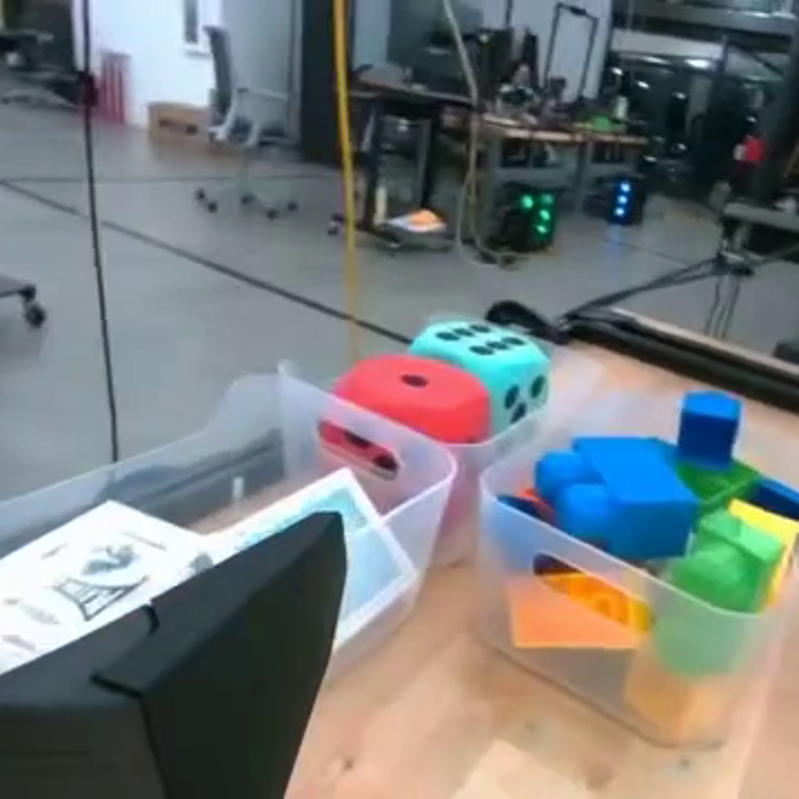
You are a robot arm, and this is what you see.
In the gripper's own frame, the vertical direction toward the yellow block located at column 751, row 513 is down.
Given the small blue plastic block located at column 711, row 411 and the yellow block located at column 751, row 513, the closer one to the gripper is the yellow block.
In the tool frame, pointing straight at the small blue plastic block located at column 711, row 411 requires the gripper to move down.
